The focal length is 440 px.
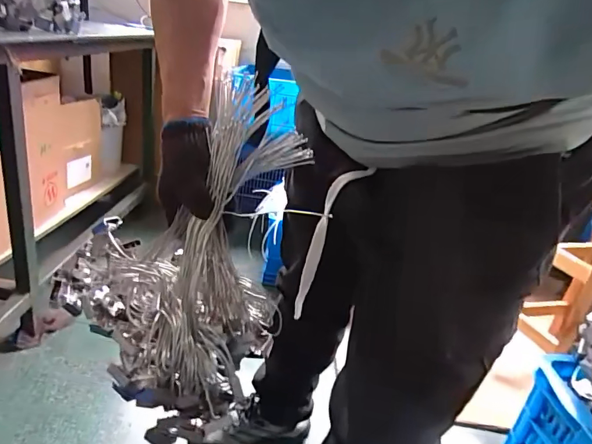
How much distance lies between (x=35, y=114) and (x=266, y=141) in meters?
1.01

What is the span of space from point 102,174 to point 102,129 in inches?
6.83

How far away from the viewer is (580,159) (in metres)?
0.41

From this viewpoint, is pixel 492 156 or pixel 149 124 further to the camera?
pixel 149 124

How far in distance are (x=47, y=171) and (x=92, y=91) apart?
949mm

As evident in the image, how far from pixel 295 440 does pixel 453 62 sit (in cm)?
92.4

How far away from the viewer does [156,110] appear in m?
1.67

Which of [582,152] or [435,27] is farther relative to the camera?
[582,152]

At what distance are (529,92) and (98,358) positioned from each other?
110.8 centimetres

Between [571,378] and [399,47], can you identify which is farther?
[571,378]

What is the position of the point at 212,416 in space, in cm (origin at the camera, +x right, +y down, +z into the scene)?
(-9.3, 21.2, 46.8)

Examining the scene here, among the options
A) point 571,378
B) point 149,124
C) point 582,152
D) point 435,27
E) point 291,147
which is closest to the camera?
point 435,27

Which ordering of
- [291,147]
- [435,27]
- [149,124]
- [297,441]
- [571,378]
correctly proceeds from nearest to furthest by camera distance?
[435,27], [291,147], [571,378], [297,441], [149,124]

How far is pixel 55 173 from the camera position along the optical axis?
1.29 meters

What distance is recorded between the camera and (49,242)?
1.36m

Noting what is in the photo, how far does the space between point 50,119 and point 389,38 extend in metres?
1.32

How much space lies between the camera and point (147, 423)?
920 millimetres

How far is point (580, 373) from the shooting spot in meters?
0.82

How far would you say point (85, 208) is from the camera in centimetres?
156.2

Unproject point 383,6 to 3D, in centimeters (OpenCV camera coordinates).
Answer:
(3.8, -9.7, 20.4)

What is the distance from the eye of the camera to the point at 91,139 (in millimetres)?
1528

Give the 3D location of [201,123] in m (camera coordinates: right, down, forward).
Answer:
(-0.111, -0.114, 0.498)

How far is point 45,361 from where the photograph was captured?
1021 mm
